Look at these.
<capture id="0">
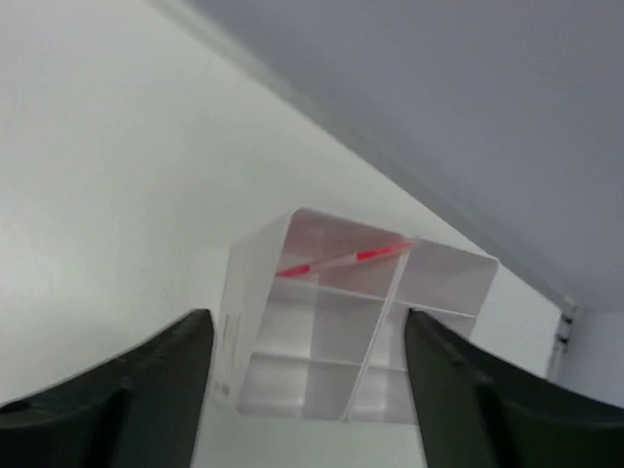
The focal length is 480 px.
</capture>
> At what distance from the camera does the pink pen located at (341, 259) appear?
382 millimeters
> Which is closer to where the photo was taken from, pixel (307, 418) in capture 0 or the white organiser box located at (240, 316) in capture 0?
the white organiser box located at (240, 316) in capture 0
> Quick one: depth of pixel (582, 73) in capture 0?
344 millimeters
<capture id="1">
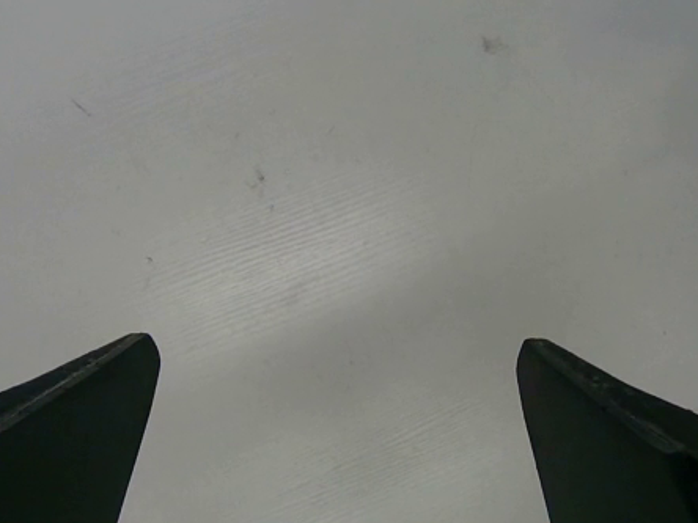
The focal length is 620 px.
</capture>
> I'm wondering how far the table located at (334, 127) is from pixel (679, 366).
308 millimeters
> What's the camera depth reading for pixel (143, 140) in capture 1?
434 millimeters
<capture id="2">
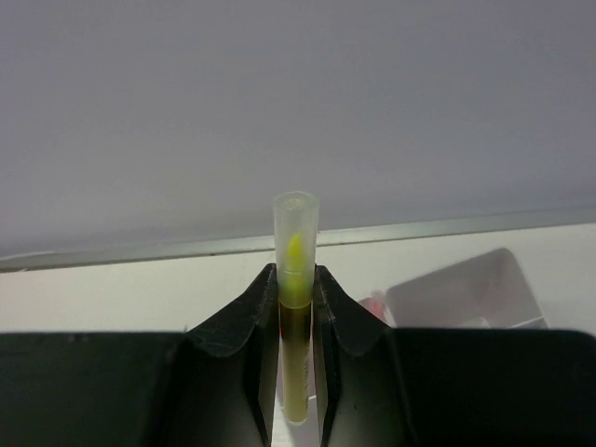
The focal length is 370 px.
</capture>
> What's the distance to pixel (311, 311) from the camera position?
129 millimeters
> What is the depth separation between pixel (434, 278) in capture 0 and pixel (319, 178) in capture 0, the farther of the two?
66 millimeters
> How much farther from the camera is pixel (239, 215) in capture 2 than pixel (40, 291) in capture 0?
123 millimeters
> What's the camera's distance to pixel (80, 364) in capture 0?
361 millimeters
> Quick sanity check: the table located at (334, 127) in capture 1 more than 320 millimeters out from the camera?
yes
